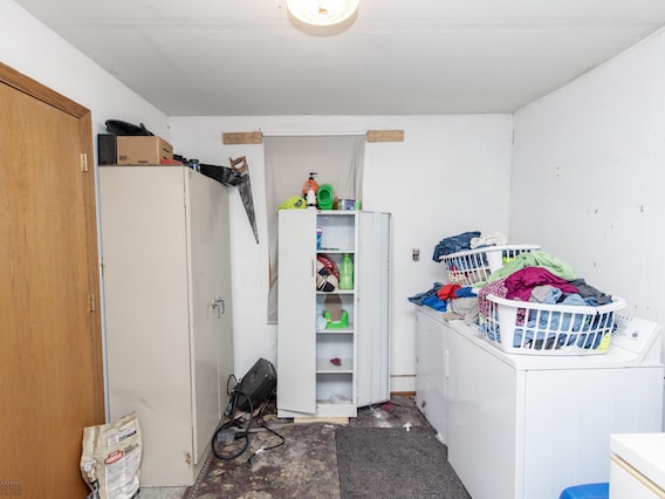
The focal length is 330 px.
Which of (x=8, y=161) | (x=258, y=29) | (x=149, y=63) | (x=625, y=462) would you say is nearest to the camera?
(x=625, y=462)

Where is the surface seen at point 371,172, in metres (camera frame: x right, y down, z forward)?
(0.34, -0.67, 2.85)

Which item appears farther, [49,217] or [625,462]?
[49,217]

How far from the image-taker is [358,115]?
2798 millimetres

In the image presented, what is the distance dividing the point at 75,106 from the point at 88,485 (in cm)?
197

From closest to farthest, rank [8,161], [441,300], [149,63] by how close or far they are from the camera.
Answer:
[8,161] < [149,63] < [441,300]

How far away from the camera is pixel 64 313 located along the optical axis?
5.17 ft

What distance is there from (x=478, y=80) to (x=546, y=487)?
2243 mm

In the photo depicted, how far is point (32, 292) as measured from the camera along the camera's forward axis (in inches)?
55.0

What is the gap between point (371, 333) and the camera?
2.62 meters

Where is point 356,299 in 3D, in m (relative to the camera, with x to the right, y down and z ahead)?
(0.19, 0.39, 2.55)

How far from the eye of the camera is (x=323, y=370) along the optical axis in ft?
8.52

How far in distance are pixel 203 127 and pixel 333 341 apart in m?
2.19

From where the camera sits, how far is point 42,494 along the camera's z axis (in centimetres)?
143

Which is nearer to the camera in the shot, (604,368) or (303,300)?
(604,368)

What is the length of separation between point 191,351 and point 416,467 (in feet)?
5.10

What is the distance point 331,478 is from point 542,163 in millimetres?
2623

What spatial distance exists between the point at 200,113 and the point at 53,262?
1714mm

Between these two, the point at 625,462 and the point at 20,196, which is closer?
the point at 625,462

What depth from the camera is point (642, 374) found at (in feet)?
4.52

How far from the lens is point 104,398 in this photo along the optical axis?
1.85 metres

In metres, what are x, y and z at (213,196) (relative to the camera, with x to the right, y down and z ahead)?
(-0.83, -0.37, 2.27)

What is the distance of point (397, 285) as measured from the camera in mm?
2901
